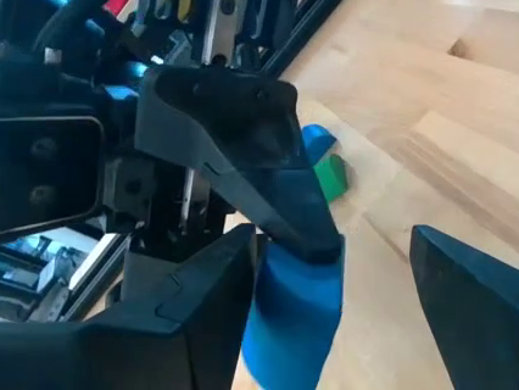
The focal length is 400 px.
How far left/right must the TCP travel to sit in line with the blue block seen at x=293, y=323? Answer in inches.
0.5 in left

In the gripper frame, how far must I translate up or down so I'm aligned with the blue block seen at x=293, y=323? Answer in inches.
0.4 in down

